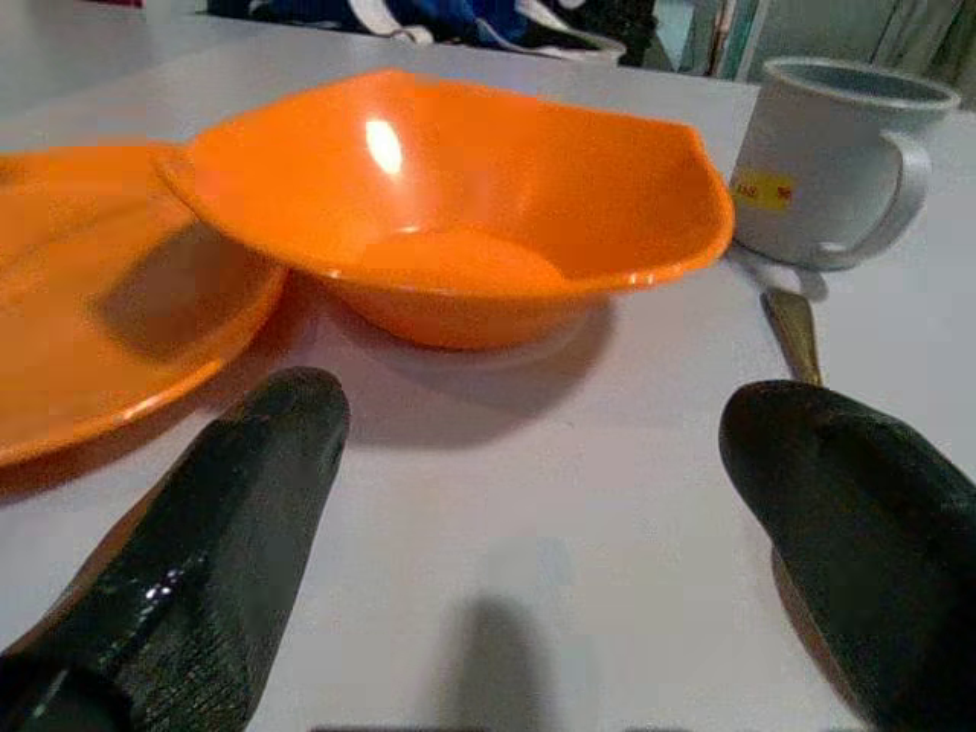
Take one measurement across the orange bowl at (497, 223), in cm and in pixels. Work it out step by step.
Real size ≈ 16.0 cm
Opposite edges: (161, 159), (707, 263)
Size in pixels = sqrt((707 - 161)^2 + (263 - 159)^2) = 556 px
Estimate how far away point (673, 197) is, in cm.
23.2
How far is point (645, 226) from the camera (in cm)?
23.6
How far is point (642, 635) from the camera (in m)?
0.13
